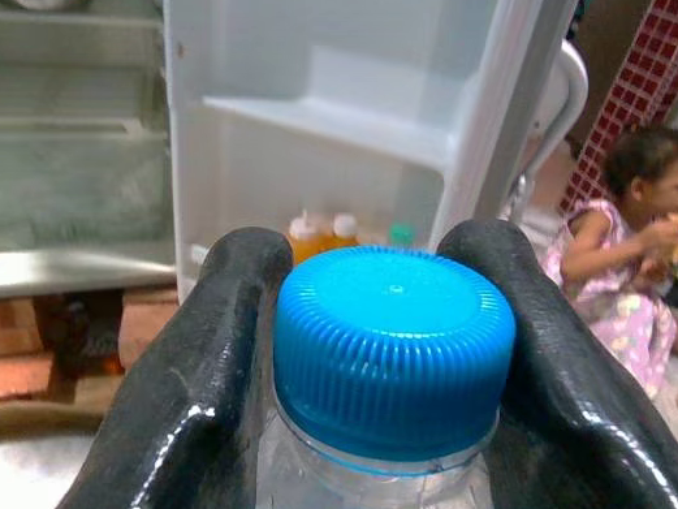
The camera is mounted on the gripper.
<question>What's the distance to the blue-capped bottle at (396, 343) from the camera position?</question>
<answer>6.2 centimetres</answer>
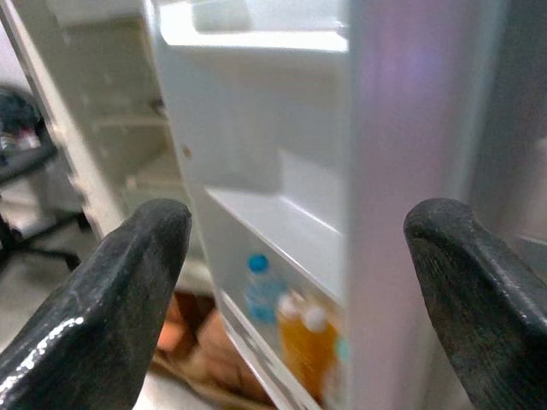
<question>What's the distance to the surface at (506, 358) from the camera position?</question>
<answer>6.2 centimetres</answer>
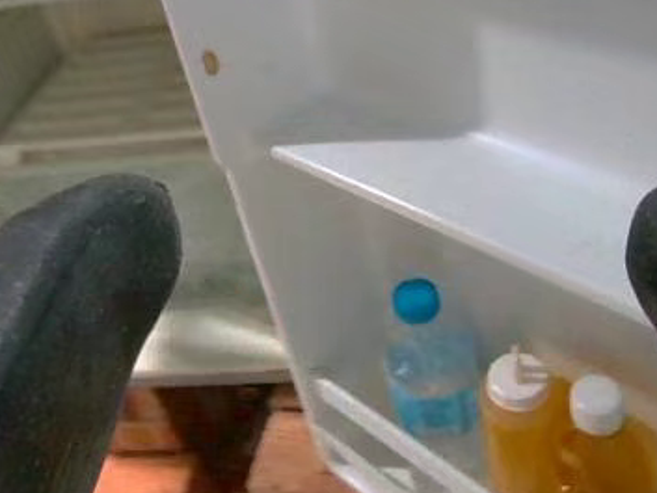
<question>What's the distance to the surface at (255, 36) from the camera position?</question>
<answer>43.5 centimetres</answer>
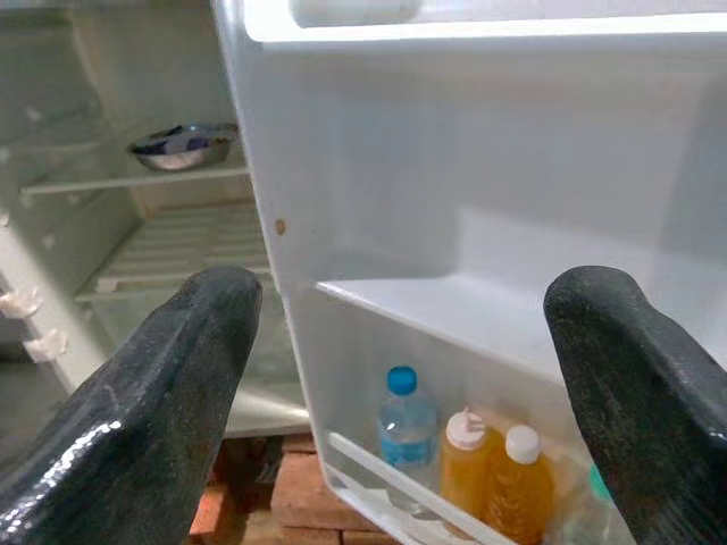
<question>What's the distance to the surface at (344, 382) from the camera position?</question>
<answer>51.4 centimetres</answer>
